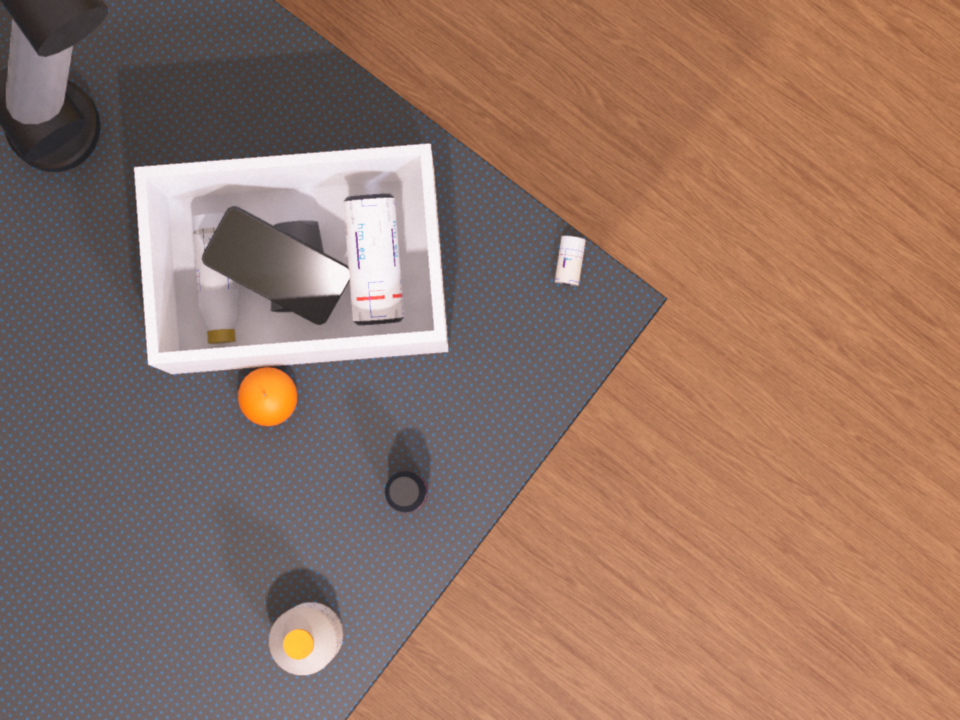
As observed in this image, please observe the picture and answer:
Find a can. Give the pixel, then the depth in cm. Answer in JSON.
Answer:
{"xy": [373, 259], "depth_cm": 230.1}

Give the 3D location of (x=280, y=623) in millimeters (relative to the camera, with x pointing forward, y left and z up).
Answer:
(2273, 203, -268)

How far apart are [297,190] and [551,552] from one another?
3.424 ft

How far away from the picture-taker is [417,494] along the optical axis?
90.04 inches

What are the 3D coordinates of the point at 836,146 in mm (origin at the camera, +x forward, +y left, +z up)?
(3348, -533, 319)

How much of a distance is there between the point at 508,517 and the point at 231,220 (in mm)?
1107

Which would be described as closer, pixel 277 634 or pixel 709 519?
pixel 277 634

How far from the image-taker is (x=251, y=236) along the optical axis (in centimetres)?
232.3

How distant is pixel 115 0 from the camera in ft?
8.022

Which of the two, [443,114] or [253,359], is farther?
[443,114]

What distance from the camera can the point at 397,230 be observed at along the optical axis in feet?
7.959

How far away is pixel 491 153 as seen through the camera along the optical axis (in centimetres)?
334.8

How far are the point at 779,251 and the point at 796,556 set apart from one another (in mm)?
454

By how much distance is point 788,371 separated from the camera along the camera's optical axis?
10.916 ft

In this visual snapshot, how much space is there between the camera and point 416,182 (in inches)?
95.64

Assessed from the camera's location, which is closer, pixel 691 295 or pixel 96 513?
pixel 96 513

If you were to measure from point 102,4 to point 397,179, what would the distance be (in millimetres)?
494

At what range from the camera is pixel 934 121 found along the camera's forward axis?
131.92 inches

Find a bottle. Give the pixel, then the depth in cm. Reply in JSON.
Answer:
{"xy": [214, 285], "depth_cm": 237.8}
